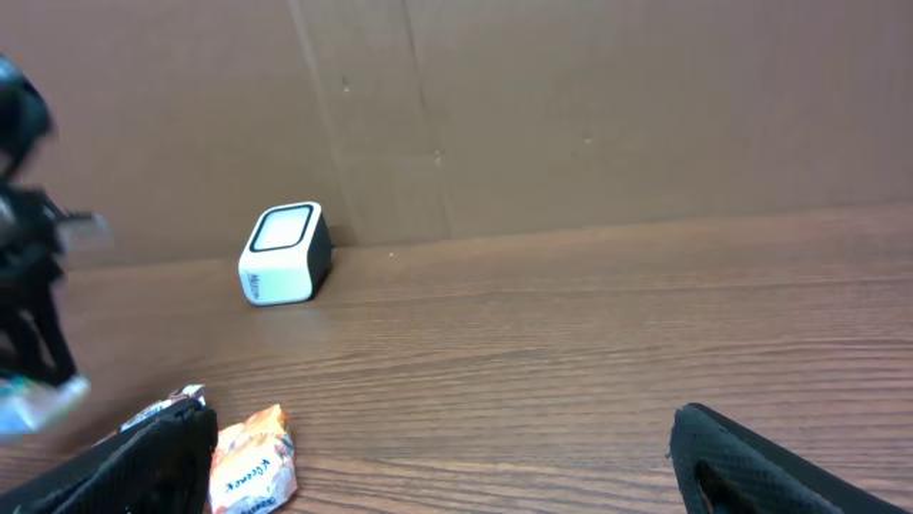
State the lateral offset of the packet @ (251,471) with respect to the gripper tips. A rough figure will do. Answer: About 5 inches left, I think.
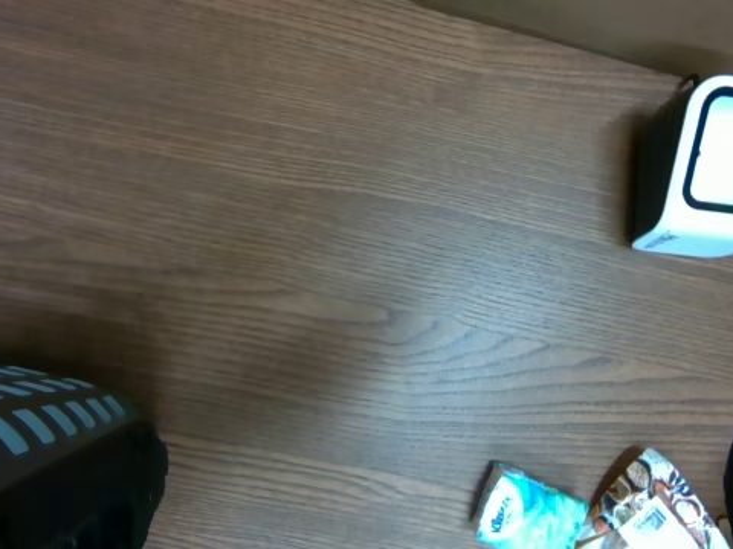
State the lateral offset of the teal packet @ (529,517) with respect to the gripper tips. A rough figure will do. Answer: About 3 inches right, I think.
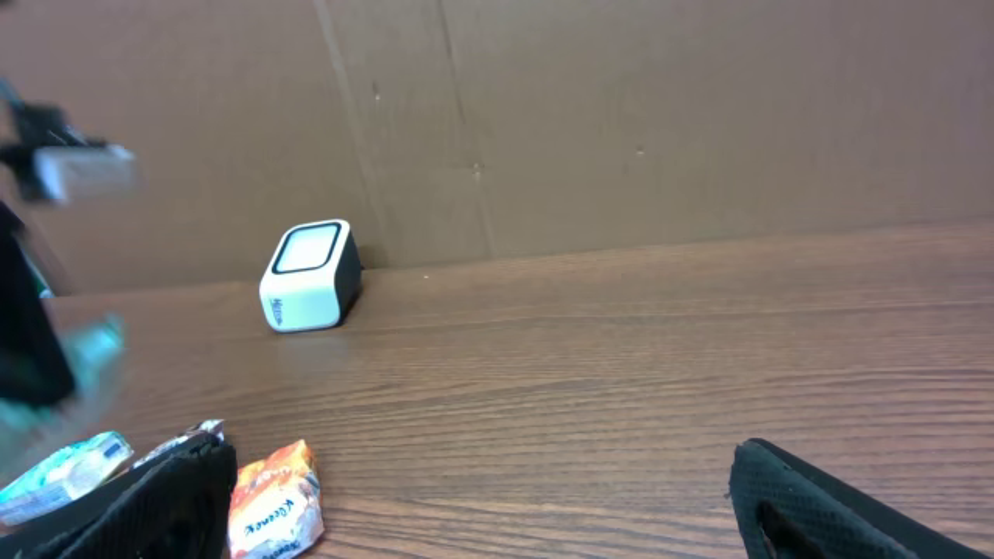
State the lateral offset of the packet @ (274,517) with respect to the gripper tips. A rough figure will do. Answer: About 5 inches left, I think.
